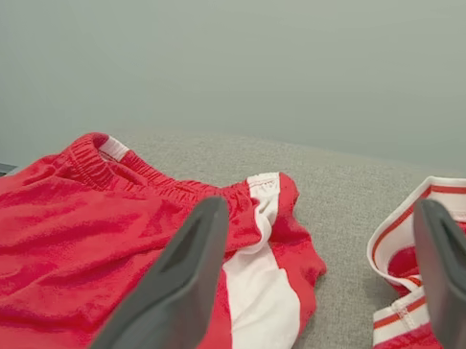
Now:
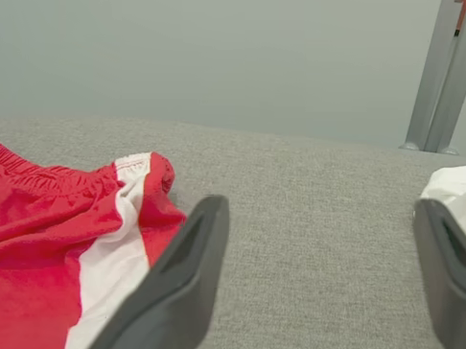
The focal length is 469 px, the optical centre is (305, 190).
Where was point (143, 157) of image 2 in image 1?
[272, 177]
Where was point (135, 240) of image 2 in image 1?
[267, 253]
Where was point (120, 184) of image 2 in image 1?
[254, 201]
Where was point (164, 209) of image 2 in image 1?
[292, 226]
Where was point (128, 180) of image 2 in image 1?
[261, 198]
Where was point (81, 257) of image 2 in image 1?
[225, 266]
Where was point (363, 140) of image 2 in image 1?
[451, 164]
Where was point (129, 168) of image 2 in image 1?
[261, 186]
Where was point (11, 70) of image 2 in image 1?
[122, 85]
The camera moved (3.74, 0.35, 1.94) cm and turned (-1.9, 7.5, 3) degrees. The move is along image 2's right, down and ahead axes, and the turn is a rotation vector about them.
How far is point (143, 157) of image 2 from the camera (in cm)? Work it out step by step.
In image 1: (272, 177)
Lens distortion: small
Without the rotation = (272, 177) rotated by (1.9, -7.5, -3) degrees = (208, 164)
Parallax in x = 208 - 143 = 65 px
Pixels from centre = 208 - 305 = -97 px
Depth = (focal length * move right - pixels from centre * move ahead) / parallax = (469 * 3.74 - (-97) * 1.94) / 65 = (1754.06 - (-188.18)) / 65 = 1942.24 / 65 = 29.9 cm
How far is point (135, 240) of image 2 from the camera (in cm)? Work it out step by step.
In image 1: (267, 253)
Lens distortion: small
Without the rotation = (267, 253) rotated by (1.9, -7.5, -3) degrees = (208, 242)
Parallax in x = 208 - 135 = 73 px
Pixels from centre = 208 - 305 = -97 px
Depth = (focal length * move right - pixels from centre * move ahead) / parallax = (469 * 3.74 - (-97) * 1.94) / 73 = (1754.06 - (-188.18)) / 73 = 1942.24 / 73 = 26.6 cm
